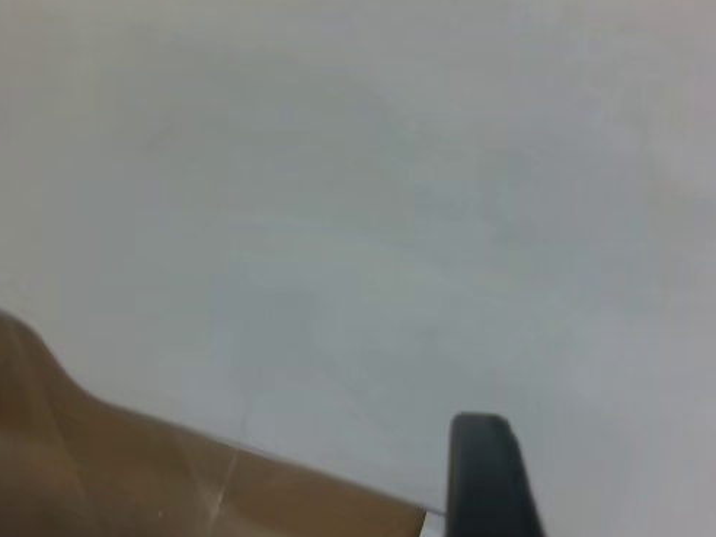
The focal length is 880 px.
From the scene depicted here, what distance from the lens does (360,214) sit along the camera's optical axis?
0.433 metres

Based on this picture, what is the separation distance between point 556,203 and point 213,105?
17.8 cm

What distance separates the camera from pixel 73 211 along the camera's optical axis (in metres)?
0.426

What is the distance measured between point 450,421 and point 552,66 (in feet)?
0.627

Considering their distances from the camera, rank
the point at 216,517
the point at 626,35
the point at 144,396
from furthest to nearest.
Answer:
the point at 216,517
the point at 626,35
the point at 144,396

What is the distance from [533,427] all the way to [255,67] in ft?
0.736

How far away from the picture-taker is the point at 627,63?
463mm

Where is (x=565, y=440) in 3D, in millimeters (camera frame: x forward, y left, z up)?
(405, -93, -77)

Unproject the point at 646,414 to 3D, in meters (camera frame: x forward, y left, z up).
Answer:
(0.411, -0.130, -0.066)

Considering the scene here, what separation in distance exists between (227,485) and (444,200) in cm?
93.7

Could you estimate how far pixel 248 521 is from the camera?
1.262 m

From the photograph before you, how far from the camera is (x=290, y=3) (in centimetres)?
46.6

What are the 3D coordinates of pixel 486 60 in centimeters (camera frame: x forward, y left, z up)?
(46.1, -6.6, 10.8)

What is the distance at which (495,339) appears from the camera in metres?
0.417

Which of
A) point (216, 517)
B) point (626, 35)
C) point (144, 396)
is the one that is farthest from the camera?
point (216, 517)

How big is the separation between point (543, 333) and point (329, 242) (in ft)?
0.359

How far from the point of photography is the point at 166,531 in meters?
1.260

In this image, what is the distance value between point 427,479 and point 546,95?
0.663 feet

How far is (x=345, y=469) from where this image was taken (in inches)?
15.64

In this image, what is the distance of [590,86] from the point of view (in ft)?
1.504

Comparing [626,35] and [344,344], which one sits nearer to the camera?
[344,344]

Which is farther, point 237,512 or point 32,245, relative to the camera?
point 237,512

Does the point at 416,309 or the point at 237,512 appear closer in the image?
the point at 416,309
